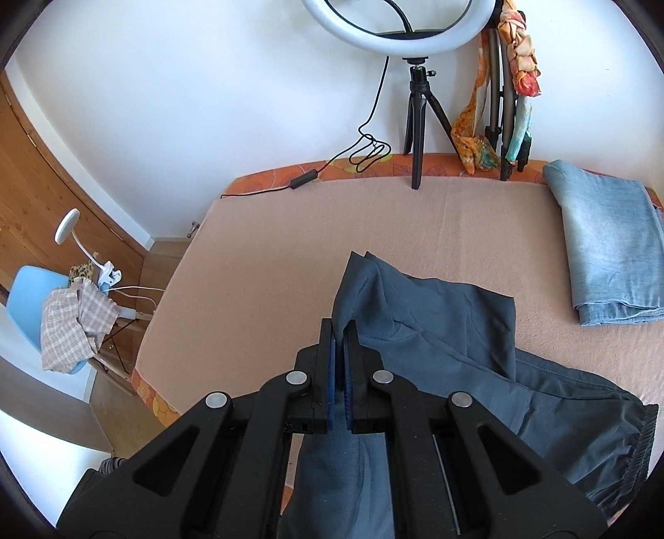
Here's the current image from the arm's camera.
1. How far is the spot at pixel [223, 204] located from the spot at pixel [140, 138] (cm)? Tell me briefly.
It's about 47.1cm.
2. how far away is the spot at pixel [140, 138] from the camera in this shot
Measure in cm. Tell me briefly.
Approximately 62.4cm.
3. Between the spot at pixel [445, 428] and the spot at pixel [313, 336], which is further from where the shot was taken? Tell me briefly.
It's the spot at pixel [313, 336].
